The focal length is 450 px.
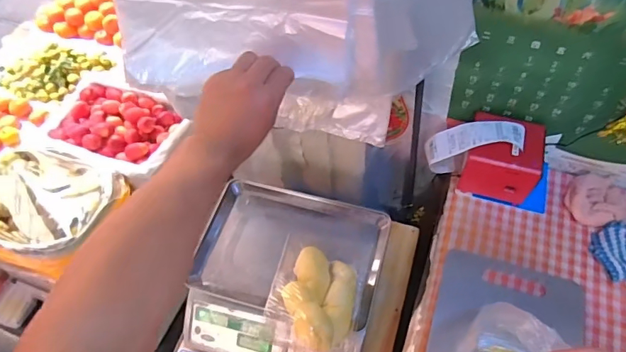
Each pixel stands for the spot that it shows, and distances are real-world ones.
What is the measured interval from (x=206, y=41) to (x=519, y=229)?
605mm

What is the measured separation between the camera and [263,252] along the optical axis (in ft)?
2.773

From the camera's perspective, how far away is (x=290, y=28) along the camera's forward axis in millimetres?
508

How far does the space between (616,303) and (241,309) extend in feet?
2.105

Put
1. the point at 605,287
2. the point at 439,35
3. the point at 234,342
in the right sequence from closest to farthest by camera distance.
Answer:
1. the point at 439,35
2. the point at 605,287
3. the point at 234,342

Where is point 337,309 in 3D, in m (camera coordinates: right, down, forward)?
(0.041, 0.216, 0.717)

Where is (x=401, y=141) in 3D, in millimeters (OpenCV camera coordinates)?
(200, -77, 988)

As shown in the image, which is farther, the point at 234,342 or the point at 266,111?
the point at 234,342

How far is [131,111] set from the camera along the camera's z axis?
129.8 cm

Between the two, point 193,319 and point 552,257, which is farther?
point 193,319

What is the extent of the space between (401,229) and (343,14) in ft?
1.919

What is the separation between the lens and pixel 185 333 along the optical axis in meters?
0.868

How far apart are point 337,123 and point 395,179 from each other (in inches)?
16.65

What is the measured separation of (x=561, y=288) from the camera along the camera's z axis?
2.323 feet

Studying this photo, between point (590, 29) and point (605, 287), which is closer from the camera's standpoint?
point (590, 29)

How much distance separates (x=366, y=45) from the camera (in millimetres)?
503

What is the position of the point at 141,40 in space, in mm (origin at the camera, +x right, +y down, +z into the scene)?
(-199, -159, 549)

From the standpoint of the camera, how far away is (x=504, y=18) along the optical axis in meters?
0.658

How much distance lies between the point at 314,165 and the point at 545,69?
1.557ft

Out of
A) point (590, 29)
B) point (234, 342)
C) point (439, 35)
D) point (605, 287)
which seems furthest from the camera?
point (234, 342)

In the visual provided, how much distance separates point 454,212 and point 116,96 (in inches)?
40.96

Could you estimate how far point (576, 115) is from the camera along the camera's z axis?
73.7cm

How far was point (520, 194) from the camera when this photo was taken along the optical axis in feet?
2.488
